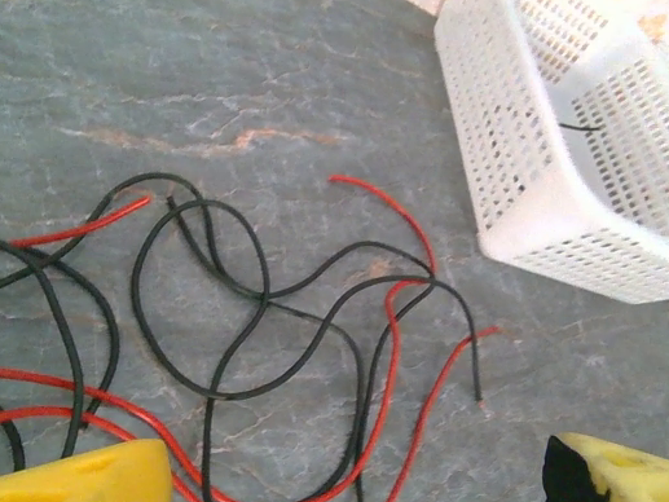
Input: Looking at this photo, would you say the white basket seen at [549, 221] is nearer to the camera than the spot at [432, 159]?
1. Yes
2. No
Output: 1. Yes
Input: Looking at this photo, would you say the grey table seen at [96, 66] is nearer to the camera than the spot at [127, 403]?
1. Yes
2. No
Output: 2. No
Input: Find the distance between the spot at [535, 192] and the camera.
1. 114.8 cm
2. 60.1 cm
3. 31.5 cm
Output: 3. 31.5 cm
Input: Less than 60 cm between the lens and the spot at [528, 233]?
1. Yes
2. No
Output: 1. Yes
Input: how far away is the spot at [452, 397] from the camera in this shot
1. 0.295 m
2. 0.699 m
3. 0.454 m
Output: 1. 0.295 m
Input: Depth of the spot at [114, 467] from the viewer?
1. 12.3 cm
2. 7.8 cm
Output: 2. 7.8 cm
